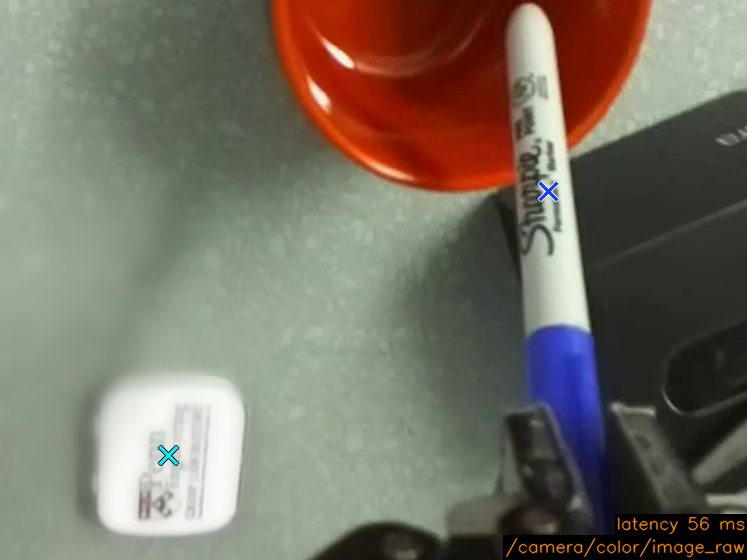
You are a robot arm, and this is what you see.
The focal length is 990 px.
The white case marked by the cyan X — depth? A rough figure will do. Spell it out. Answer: Thirty-four centimetres
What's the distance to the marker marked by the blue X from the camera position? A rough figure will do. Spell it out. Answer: Twenty centimetres
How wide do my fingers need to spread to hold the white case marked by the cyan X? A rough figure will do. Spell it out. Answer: Five centimetres
